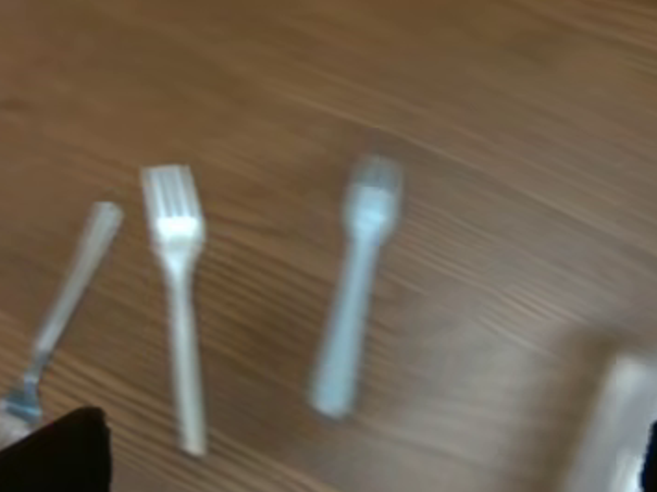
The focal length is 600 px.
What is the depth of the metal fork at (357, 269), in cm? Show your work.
Actual span ≈ 16.1 cm
Edge pixels: (325, 416), (383, 157)
Span in the image = √((383 - 325)² + (416 - 157)²) = 265 px
Distance = focal length × actual span / span in the image = 600 × 16.1 / 265 = 36.5 cm
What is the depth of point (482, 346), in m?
0.36
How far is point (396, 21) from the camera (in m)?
0.40
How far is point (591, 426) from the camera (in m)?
0.36
